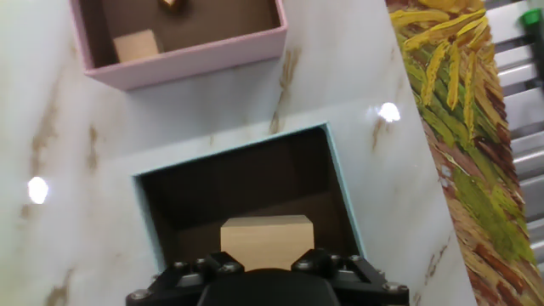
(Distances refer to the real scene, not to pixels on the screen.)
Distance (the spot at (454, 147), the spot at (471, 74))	67 mm
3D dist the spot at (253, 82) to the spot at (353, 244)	160 mm
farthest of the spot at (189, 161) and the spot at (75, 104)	the spot at (75, 104)
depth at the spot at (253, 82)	339 mm
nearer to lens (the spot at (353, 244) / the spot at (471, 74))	the spot at (353, 244)
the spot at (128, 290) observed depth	336 mm
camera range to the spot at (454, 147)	345 mm
